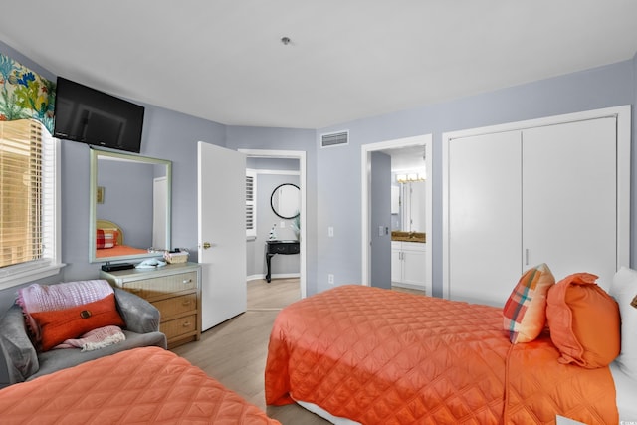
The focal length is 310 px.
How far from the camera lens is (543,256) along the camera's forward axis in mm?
2674

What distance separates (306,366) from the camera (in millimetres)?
1928

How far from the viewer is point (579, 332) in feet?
4.40

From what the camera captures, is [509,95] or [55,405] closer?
[55,405]

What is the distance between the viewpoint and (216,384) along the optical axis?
1.28m

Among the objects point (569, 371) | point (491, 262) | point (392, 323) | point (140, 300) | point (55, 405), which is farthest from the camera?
point (491, 262)

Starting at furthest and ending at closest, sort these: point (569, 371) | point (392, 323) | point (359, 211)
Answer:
point (359, 211), point (392, 323), point (569, 371)

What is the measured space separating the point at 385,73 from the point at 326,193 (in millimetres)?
1851

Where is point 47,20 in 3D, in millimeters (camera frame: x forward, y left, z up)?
(1864, 1637, 1160)

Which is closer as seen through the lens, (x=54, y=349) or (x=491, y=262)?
(x=54, y=349)

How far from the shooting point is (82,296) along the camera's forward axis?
2387 millimetres

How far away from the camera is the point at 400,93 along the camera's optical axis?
297 centimetres

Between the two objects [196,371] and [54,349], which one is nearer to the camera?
[196,371]

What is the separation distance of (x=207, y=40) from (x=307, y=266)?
9.42ft

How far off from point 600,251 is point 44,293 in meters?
4.22

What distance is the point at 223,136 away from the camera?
13.2 ft

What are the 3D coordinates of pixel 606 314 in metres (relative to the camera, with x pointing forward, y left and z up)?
(1.35, -1.26, -0.44)

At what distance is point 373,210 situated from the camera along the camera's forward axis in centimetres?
414

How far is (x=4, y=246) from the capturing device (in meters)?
2.19

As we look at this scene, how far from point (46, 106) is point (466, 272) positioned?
3986 millimetres

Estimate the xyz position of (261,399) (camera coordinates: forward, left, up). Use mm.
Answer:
(2158, 400, -1308)

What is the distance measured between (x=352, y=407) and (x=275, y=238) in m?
4.49

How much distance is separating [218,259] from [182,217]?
0.64 m
